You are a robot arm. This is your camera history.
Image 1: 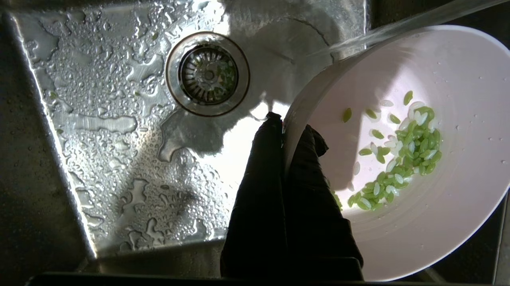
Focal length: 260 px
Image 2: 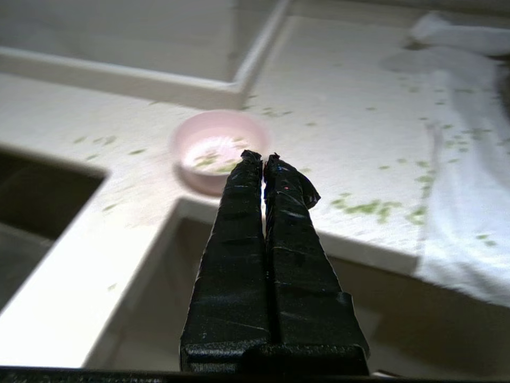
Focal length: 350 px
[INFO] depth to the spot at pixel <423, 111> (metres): 0.566
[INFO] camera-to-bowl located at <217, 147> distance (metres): 0.457
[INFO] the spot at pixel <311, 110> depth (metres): 0.556
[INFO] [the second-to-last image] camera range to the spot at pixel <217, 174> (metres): 0.429
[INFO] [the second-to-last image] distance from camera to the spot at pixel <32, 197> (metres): 0.355
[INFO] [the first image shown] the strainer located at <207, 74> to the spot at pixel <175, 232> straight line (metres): 0.276
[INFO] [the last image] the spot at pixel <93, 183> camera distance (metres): 0.471
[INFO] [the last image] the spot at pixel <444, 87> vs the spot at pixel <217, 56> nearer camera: spot at pixel <217, 56>
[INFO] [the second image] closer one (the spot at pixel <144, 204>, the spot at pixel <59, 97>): spot at pixel <144, 204>
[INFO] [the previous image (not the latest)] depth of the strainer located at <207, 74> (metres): 0.380
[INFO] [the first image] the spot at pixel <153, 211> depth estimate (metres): 0.438
